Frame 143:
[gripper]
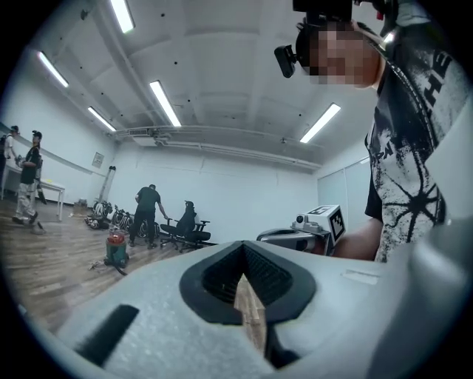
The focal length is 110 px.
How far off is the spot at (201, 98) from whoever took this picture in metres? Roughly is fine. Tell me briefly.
Maybe 2.4m.
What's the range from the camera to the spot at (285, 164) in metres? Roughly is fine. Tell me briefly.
About 3.7m from the camera.
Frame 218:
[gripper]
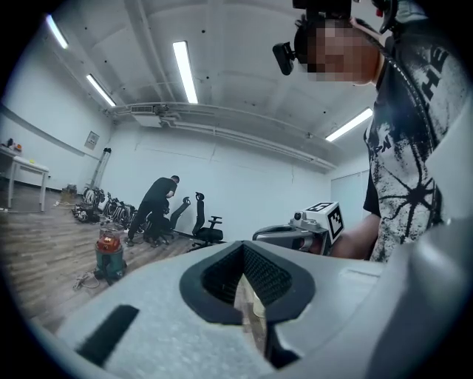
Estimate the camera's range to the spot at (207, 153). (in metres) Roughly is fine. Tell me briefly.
Depth: 3.0m.
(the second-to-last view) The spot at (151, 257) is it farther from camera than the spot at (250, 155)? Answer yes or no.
no
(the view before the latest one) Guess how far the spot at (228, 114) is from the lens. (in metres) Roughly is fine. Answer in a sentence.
Its depth is about 3.0m.
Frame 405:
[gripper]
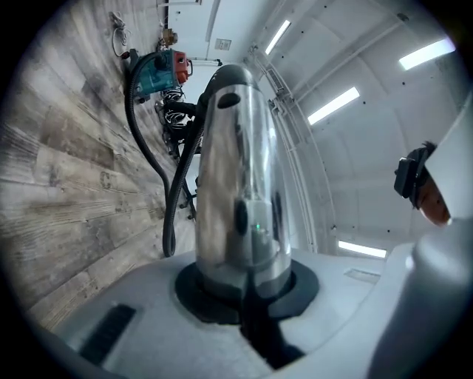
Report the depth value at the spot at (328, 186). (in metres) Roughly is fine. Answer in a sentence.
The depth is 2.7m.
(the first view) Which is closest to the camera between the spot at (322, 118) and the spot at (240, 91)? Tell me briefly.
The spot at (322, 118), I think.
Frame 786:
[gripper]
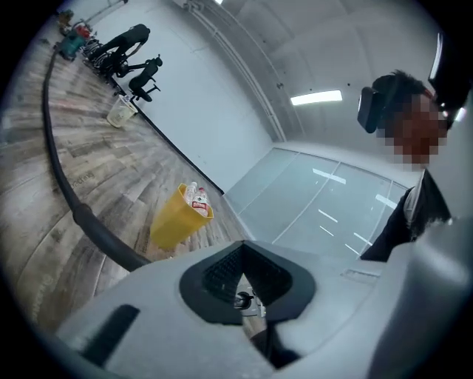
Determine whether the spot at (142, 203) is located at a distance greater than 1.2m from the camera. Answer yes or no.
no
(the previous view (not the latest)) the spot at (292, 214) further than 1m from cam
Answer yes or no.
yes
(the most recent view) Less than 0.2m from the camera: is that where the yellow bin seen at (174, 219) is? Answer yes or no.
no
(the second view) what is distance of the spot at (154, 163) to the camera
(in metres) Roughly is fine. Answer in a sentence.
Its depth is about 2.7m.
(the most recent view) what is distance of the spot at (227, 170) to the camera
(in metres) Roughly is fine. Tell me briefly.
Around 3.6m.
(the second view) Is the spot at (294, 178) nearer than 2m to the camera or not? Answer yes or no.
no
